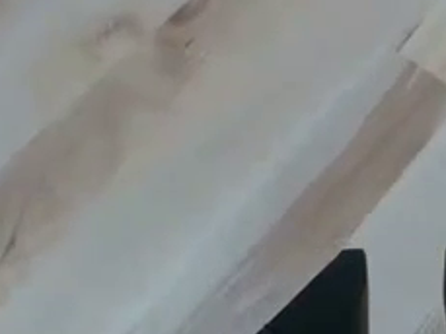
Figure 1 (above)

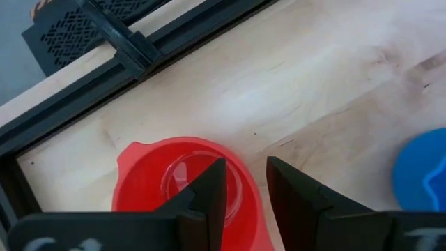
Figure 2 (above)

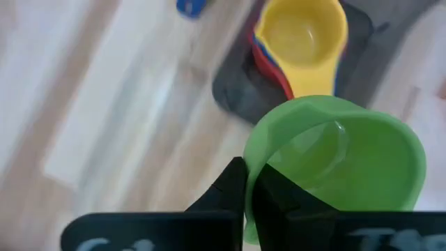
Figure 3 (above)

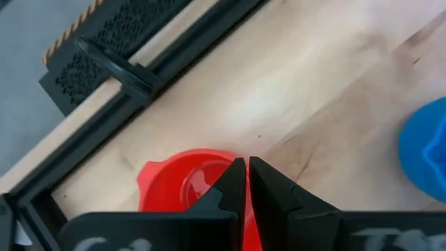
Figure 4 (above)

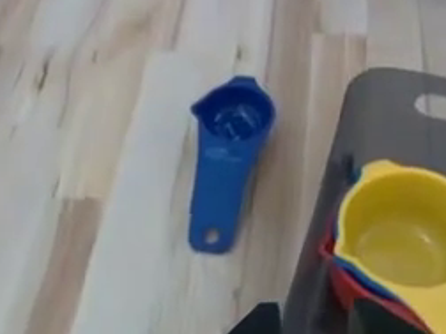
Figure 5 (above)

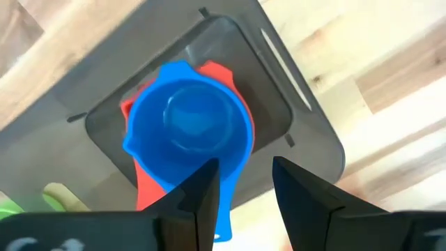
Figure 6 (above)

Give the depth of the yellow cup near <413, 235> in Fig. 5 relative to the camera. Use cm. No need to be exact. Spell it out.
Thirty-two centimetres

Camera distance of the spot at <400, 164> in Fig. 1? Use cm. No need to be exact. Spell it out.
Twenty-seven centimetres

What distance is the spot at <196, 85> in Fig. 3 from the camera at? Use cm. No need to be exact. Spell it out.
Twenty-six centimetres

